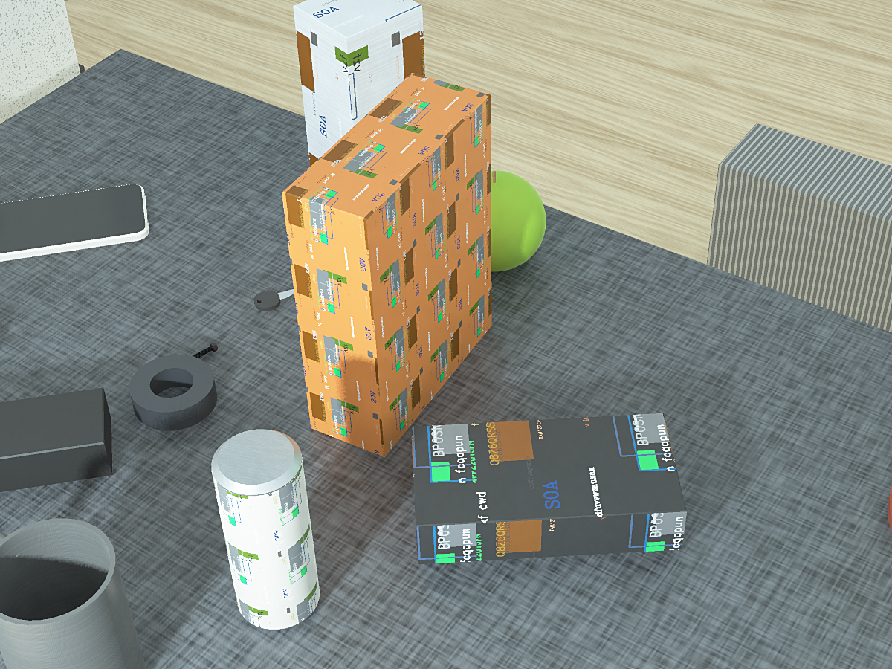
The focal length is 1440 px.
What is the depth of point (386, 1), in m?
1.130
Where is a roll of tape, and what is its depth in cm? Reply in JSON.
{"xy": [177, 406], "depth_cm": 103.8}
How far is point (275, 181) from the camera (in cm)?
127.9
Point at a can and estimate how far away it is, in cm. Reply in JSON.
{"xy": [267, 528], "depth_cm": 84.2}
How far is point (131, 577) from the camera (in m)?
0.945
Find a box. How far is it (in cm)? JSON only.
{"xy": [545, 488], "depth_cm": 94.2}
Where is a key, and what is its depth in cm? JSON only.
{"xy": [271, 299], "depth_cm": 115.0}
